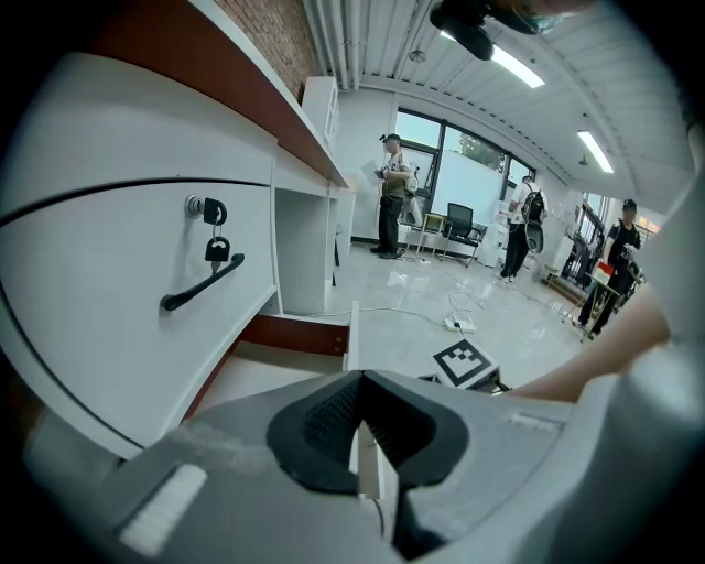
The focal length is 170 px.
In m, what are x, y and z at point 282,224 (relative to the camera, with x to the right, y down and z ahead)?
(-0.354, -0.309, 0.728)

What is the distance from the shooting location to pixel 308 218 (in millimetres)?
719

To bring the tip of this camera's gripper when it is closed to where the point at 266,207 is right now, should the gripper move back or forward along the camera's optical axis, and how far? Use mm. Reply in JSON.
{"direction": "forward", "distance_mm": 117}

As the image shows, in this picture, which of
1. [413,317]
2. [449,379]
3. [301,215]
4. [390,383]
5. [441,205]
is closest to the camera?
[390,383]

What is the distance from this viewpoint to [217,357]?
153 millimetres

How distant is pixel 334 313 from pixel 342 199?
1.082m

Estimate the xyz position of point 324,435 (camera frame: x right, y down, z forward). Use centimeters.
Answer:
(-1.6, 7.1, 6.4)

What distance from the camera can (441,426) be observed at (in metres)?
0.046

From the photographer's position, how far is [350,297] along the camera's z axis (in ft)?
3.910

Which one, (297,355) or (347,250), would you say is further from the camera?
(347,250)

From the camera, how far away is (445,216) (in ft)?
8.899

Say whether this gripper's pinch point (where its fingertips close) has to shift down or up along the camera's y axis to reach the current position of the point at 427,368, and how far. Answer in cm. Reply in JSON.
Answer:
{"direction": "down", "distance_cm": 32.5}

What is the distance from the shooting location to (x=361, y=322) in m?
0.966

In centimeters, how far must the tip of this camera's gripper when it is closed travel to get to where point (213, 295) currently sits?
17.4

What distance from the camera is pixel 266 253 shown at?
10.07 inches

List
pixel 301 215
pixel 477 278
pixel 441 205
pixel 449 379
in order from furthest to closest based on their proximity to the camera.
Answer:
pixel 441 205 → pixel 477 278 → pixel 301 215 → pixel 449 379

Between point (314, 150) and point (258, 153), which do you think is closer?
point (258, 153)

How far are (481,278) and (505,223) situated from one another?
1.472m

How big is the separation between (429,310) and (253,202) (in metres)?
1.225

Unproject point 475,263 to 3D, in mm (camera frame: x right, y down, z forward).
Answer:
(2331, -492, 2867)

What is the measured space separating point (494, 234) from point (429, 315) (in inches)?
112.84

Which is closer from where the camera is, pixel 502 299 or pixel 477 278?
pixel 502 299

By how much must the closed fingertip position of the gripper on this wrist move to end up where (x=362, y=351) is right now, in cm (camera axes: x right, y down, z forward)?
(2.1, 25.0, 66.0)

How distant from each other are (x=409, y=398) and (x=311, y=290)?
87.3 centimetres

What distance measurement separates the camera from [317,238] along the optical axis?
2.505ft

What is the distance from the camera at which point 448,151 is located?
231.2 cm

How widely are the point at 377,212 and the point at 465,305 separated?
2.052 m
